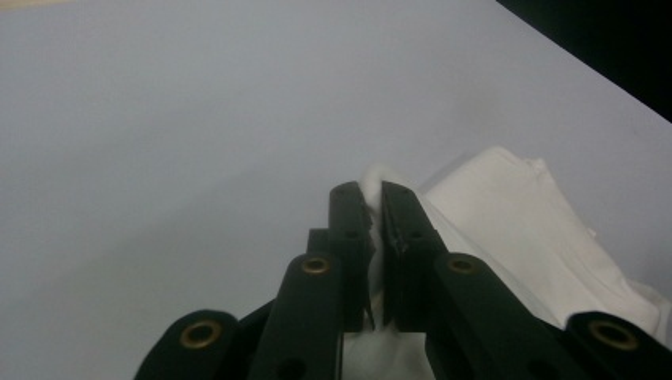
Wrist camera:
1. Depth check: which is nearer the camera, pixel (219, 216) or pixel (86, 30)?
Pixel (219, 216)
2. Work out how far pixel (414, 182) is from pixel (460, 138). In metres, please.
0.078 m
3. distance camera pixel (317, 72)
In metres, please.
0.290 m
